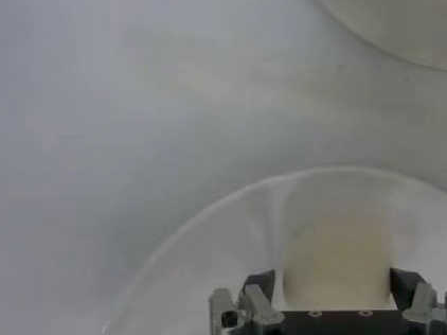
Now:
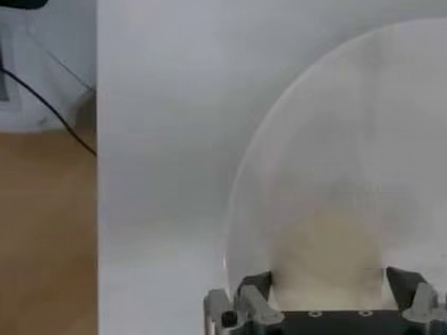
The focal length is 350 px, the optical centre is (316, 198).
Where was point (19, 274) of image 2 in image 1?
out of view
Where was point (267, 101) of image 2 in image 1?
[158, 238]
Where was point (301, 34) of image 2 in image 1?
[200, 170]
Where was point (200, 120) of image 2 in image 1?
[82, 257]
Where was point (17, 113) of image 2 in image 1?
out of view
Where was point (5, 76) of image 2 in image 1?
out of view
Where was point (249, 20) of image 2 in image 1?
[144, 155]
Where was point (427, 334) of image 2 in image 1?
on the gripper
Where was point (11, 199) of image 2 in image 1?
out of view
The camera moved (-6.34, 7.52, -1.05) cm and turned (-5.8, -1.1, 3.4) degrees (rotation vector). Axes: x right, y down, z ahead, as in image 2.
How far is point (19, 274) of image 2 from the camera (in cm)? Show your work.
Same point in image 1: out of view, so can't triangulate
Estimated depth: about 91.2 cm
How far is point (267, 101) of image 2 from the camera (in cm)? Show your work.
Same point in image 1: (158, 238)
Lens distortion: small
Without the rotation = (158, 238) rotated by (5.8, 1.1, -3.4) degrees = (169, 211)
Parallax in y = 211 - 101 = 110 px
Pixels from centre = 211 - 198 = 13 px
Depth = (focal length * move down - pixels from centre * move ahead) / parallax = (350 * 7.52 - 13 * (-1.05)) / 110 = (2632 - (-13.65)) / 110 = 2645.65 / 110 = 24.1 cm
